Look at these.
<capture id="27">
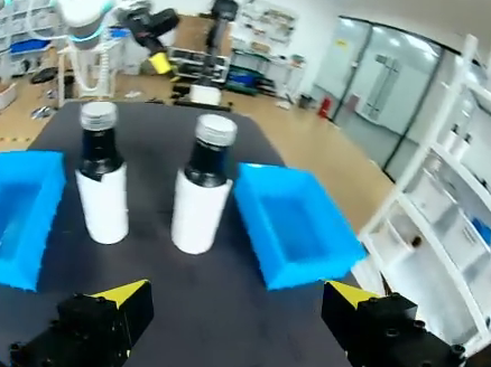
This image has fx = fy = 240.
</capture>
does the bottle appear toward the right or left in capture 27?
left
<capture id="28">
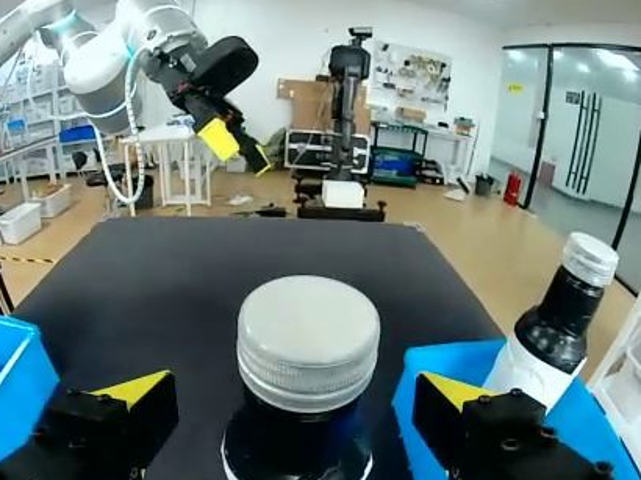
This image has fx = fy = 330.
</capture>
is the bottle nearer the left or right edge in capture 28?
right
